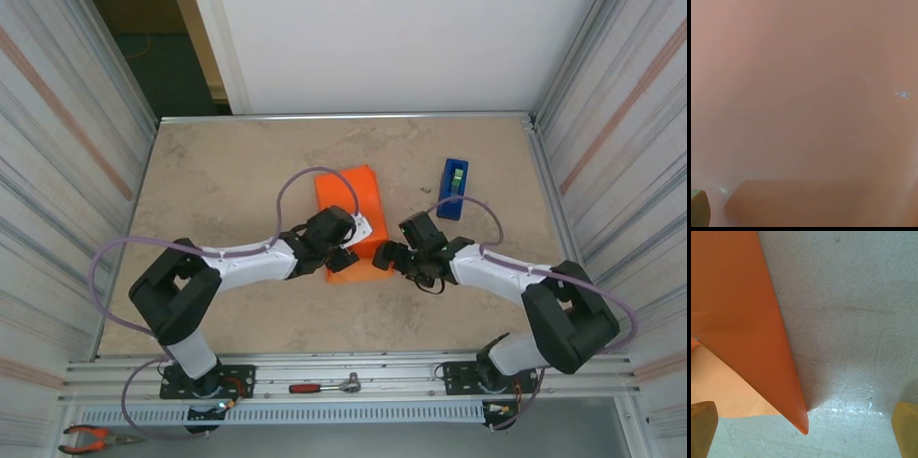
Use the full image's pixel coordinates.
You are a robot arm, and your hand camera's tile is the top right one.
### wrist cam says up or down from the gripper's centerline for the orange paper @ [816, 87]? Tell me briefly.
Looks like up.

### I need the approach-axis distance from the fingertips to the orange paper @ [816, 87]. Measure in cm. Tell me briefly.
1.8 centimetres forward.

